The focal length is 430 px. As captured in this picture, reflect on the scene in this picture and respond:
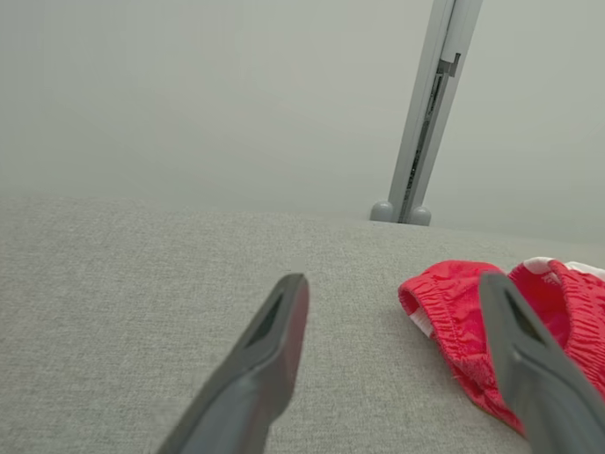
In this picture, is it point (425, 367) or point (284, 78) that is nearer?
point (425, 367)

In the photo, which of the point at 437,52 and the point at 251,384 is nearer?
the point at 251,384

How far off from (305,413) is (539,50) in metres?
0.672

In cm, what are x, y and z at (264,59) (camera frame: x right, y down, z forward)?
(-5.0, -23.6, 65.1)

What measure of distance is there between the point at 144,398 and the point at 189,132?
1.777ft

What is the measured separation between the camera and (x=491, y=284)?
0.090 m

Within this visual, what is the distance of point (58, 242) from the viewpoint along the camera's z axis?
332 millimetres

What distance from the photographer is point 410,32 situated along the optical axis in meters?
0.629

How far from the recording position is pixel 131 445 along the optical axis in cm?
19.3

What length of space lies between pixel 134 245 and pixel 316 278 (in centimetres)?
13.0

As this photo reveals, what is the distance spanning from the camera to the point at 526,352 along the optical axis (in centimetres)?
7.1

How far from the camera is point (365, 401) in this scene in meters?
0.215

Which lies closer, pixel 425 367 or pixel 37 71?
pixel 425 367

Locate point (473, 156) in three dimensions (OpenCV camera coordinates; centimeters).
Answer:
(29.5, -12.5, 71.7)

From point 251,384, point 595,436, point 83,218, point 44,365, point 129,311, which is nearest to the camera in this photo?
point 595,436

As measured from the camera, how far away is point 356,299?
0.958 feet

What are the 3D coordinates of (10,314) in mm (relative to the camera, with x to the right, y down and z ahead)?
(-152, 47, 260)

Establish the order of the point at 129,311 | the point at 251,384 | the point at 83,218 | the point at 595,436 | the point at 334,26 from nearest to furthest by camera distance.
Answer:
the point at 595,436 < the point at 251,384 < the point at 129,311 < the point at 83,218 < the point at 334,26

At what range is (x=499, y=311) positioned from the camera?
0.271 ft

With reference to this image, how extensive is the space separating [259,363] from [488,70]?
70.0 centimetres

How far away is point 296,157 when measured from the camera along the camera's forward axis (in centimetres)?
72.2

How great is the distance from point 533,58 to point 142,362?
685 millimetres
